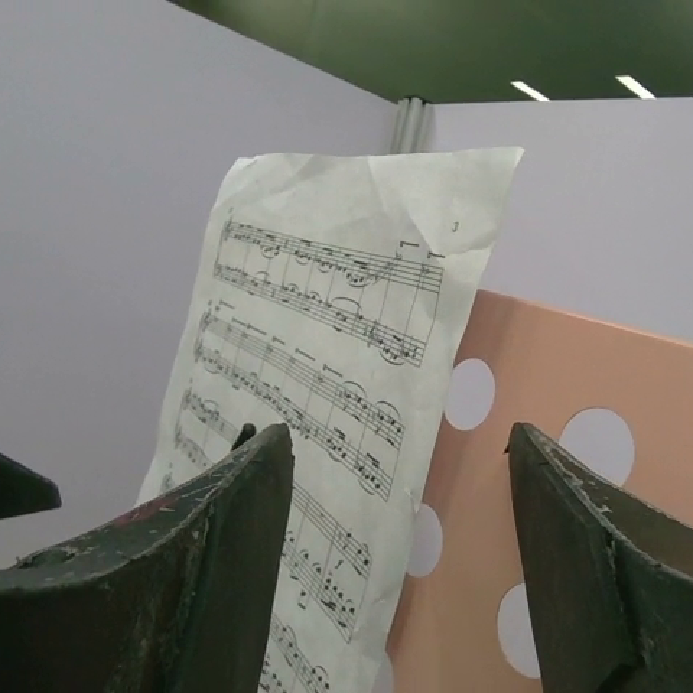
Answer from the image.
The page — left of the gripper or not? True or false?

true

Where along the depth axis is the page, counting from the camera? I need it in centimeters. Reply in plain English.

The page sits 22.6 centimeters from the camera.

